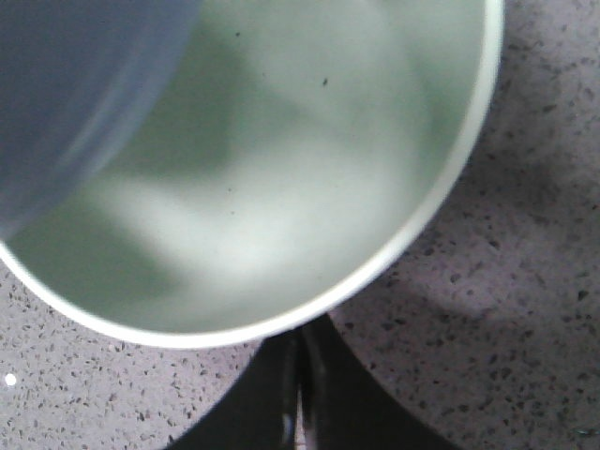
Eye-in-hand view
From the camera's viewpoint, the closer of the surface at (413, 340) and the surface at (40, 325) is the surface at (413, 340).
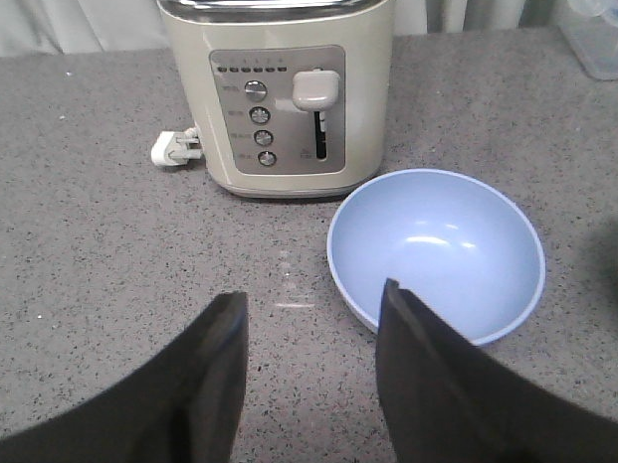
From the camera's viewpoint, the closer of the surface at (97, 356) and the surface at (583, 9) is the surface at (97, 356).
